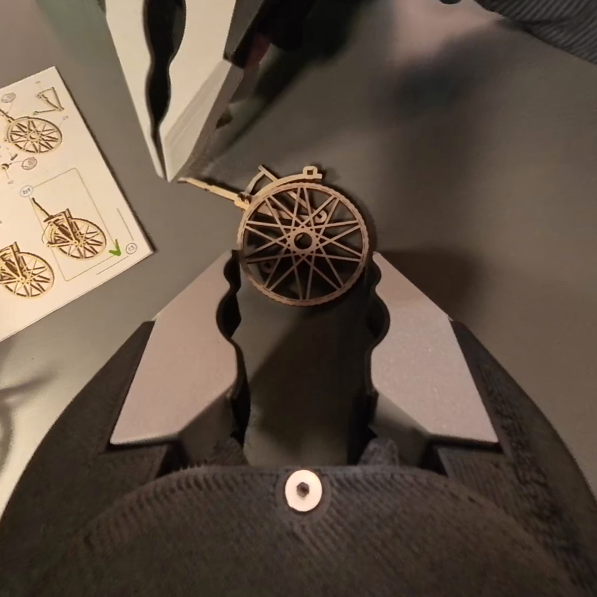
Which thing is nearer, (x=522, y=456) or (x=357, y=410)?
(x=522, y=456)

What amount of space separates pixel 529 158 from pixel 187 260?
19.6cm

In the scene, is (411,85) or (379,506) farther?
(411,85)

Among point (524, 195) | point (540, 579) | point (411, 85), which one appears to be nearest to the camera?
point (540, 579)

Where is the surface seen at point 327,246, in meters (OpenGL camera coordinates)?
(0.015, 0.027, -0.155)

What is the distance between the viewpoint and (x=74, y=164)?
179 millimetres

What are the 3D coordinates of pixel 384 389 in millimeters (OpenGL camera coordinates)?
(20, -21, -72)

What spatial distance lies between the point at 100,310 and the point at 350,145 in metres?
0.161

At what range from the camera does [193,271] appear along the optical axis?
0.517ft

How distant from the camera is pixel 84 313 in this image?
15.5 centimetres

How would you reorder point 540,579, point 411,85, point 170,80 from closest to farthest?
1. point 540,579
2. point 170,80
3. point 411,85

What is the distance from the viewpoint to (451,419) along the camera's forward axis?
66mm

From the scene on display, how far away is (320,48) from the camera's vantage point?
0.626 ft

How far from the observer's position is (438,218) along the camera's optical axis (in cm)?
15.6

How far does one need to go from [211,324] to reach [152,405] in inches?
1.10

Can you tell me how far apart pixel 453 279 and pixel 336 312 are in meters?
0.061

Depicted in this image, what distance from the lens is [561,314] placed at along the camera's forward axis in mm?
140

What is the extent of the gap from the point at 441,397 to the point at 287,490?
40 mm

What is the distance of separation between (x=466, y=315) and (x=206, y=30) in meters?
0.162

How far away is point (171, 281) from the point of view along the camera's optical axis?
157 mm

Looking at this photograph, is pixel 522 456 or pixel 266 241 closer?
pixel 522 456

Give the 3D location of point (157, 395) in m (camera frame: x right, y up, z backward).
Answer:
(-0.032, -0.022, -0.072)

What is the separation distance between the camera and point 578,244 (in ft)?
0.483
